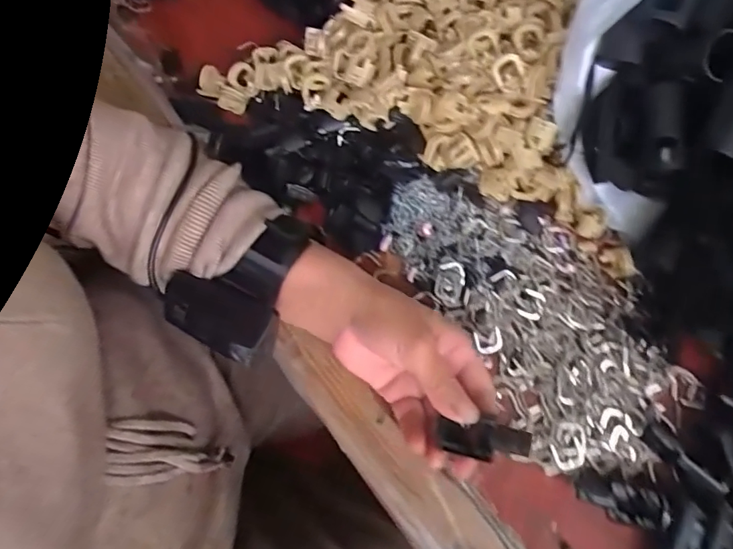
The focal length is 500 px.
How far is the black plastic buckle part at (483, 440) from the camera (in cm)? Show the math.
Edge pixels: (434, 438), (531, 443)
True span ≈ 5.5 cm
Span in the image = √((531 - 434)² + (443 - 438)²) = 97 px
Distance from the camera = focal length × true span / span in the image = 500 × 5.5 / 97 = 28.4 cm
